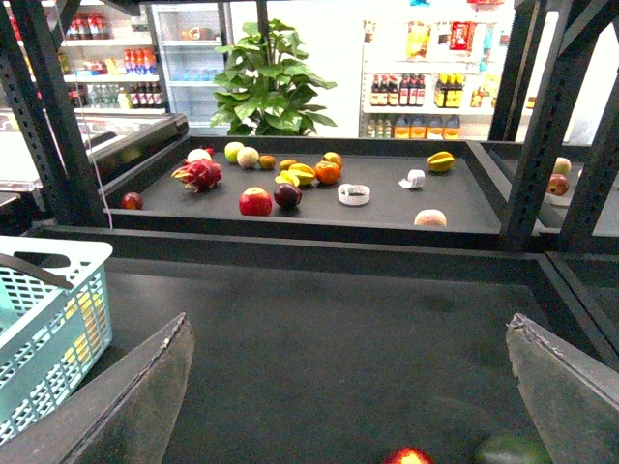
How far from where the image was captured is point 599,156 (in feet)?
2.313

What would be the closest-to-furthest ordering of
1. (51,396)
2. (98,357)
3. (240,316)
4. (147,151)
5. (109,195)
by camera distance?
1. (51,396)
2. (98,357)
3. (240,316)
4. (109,195)
5. (147,151)

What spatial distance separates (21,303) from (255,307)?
0.392 metres

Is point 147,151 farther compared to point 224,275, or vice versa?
point 147,151

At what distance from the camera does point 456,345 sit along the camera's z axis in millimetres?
668

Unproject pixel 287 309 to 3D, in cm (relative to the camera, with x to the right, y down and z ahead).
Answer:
(-4.3, 14.4, 76.1)

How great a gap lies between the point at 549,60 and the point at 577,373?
2.474 feet

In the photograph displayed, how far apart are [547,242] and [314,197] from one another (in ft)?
2.077

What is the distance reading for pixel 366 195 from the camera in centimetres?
114.8

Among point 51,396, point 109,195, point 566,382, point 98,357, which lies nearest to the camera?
point 566,382

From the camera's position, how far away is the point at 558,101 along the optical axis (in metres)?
0.667

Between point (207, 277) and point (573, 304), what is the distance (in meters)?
0.714

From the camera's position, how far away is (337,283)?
82.1 centimetres

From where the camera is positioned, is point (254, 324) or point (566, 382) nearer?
point (566, 382)

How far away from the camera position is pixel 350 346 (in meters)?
0.677

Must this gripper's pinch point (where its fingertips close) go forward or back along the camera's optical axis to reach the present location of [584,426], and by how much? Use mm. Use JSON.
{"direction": "back", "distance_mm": 27}

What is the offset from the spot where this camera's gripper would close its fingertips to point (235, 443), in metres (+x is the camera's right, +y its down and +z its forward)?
(-0.112, 0.267, 0.435)

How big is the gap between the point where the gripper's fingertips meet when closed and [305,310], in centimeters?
66.8

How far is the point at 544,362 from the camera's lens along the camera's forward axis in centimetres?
8.2

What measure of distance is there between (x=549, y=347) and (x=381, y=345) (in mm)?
623

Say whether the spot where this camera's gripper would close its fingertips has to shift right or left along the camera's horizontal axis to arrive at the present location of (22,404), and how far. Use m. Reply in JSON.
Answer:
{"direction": "left", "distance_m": 0.379}

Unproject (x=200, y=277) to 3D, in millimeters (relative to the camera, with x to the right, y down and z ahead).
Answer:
(-243, 92, 857)

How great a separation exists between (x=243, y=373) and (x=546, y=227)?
80.3 centimetres

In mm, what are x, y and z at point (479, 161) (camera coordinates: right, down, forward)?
(559, -247, 1266)

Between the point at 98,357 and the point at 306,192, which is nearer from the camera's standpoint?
the point at 98,357

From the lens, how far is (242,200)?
1.080 m

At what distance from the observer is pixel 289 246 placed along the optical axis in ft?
2.790
